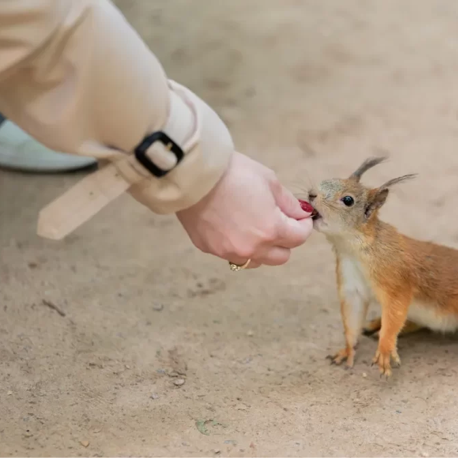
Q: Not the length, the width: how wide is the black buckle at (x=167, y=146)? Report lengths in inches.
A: 1.5 inches
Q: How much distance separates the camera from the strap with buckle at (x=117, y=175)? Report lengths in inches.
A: 33.0 inches
